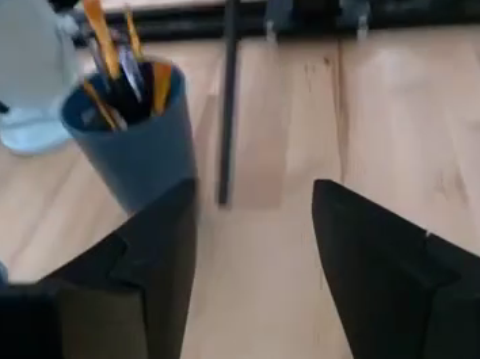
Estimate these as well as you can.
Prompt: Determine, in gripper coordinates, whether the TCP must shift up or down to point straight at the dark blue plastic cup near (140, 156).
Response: down

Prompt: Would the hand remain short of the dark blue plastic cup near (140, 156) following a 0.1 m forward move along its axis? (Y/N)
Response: Y

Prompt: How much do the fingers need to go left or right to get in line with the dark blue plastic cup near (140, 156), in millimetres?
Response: left 60 mm

